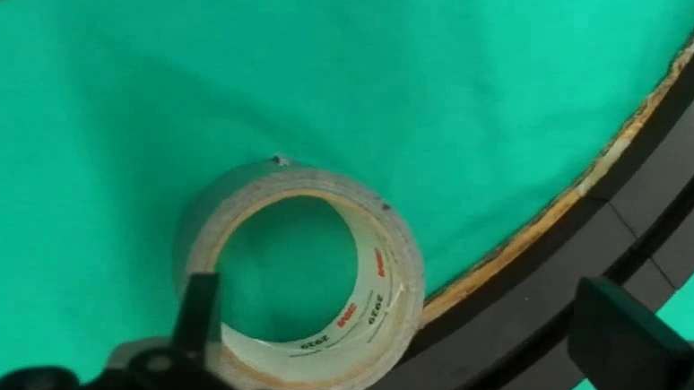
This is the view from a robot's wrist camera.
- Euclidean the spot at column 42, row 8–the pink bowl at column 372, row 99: not found
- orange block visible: NO
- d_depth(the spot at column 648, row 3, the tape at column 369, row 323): 6.1 cm
